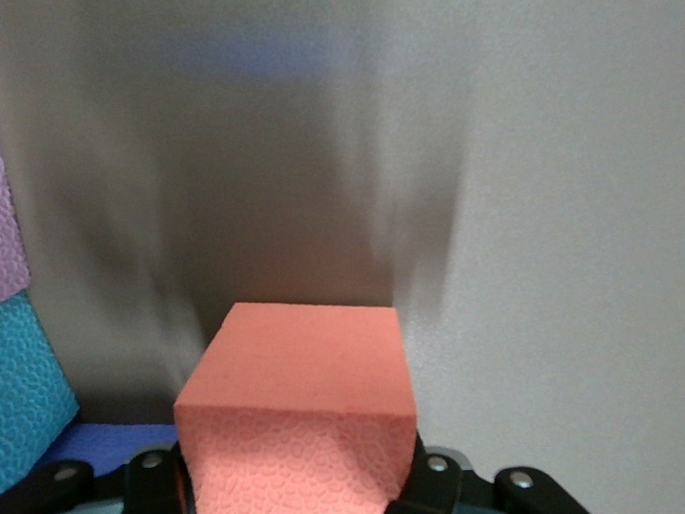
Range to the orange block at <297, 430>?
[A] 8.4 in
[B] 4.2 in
[B]
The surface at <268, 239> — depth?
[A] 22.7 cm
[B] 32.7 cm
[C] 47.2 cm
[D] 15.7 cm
[D]
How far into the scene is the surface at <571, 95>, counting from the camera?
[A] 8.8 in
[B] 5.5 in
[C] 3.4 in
[B]
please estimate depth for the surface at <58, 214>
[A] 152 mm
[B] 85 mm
[A]
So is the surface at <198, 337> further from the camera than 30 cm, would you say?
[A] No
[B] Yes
[A]
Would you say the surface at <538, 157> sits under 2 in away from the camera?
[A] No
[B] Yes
[A]
